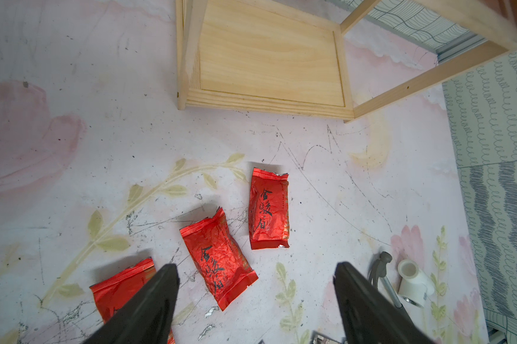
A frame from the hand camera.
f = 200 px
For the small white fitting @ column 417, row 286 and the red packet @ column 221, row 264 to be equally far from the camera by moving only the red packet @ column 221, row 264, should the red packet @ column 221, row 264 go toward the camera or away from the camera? away from the camera
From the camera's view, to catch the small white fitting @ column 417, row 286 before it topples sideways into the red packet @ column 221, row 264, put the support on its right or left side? left
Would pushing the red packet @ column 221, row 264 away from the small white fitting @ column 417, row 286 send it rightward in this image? no
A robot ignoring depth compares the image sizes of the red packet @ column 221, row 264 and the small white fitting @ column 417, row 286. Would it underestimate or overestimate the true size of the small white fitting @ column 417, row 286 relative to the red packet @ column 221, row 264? underestimate
